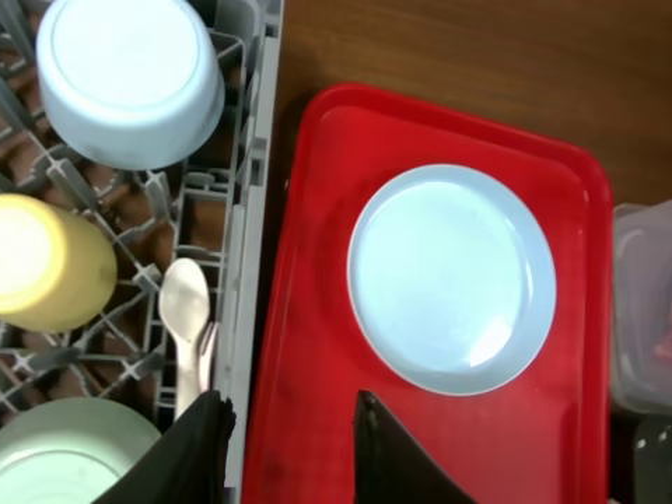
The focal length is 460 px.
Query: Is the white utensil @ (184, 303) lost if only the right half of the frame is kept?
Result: yes
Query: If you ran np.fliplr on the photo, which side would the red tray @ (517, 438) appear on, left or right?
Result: left
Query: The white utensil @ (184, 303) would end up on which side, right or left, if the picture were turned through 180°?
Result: right
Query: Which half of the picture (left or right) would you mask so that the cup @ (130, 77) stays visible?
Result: right
